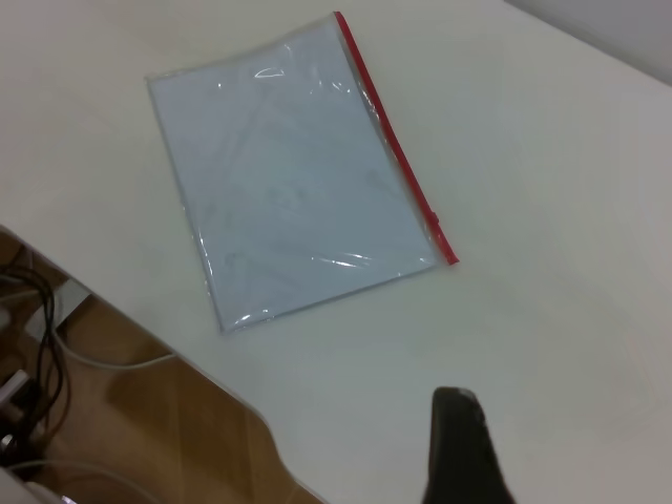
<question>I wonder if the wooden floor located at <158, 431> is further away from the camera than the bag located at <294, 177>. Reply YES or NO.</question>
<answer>YES</answer>
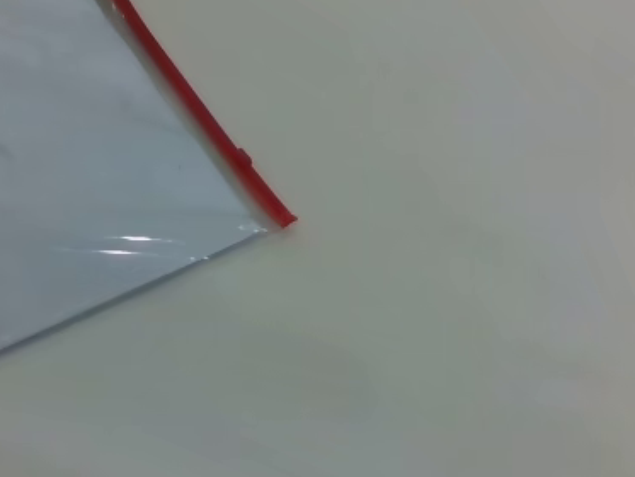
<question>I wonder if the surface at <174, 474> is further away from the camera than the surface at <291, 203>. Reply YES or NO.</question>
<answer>NO</answer>
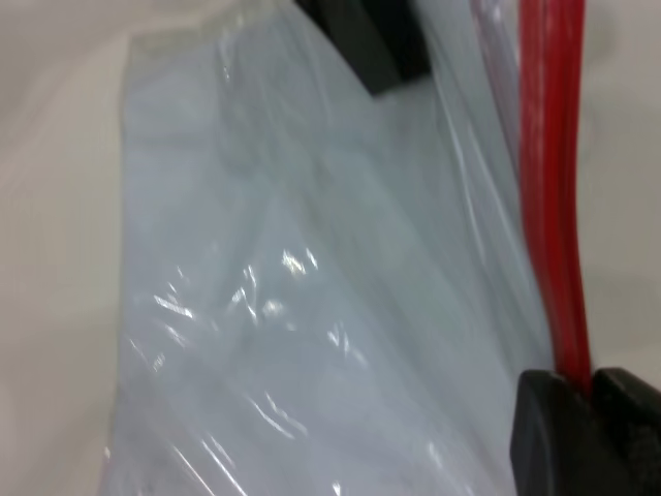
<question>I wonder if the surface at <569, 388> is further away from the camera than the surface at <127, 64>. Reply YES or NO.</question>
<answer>NO</answer>
